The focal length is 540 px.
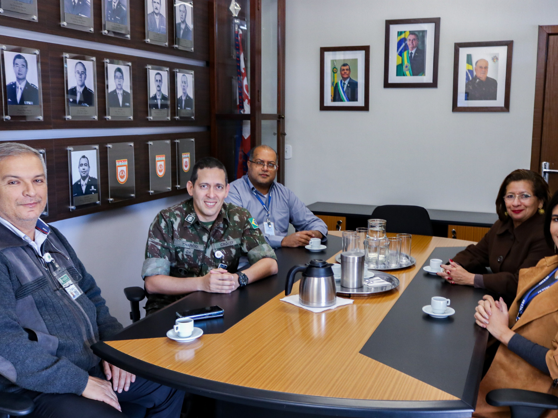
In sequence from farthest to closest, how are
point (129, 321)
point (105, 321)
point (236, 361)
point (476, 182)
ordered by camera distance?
point (476, 182)
point (129, 321)
point (105, 321)
point (236, 361)

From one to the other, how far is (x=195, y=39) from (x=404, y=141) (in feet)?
6.03

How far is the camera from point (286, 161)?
16.0 feet

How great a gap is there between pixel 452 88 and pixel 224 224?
2.54 meters

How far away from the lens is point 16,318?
1.76m

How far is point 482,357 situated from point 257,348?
669 mm

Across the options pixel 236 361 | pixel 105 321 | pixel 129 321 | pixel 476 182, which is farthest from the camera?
pixel 476 182

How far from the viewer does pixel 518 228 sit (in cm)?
240

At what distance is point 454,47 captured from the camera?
163 inches

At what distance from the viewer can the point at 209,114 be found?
4120 mm

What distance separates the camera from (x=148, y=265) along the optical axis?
231 cm

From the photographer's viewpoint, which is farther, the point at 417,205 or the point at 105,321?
the point at 417,205

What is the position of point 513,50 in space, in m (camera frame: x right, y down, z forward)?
(1.77, -1.20, 4.02)

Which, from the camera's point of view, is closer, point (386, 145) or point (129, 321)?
point (129, 321)

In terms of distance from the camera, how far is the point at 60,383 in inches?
68.2

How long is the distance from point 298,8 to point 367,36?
666 millimetres

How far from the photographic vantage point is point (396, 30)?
4.30 metres

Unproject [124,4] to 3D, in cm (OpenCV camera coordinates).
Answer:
(-90, -120, 323)

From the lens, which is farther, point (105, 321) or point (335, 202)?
point (335, 202)

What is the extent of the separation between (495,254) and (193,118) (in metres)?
2.33

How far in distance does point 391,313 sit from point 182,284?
0.83 m

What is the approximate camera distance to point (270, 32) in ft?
14.9

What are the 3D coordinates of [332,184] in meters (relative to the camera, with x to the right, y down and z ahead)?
(0.47, -0.22, 4.76)
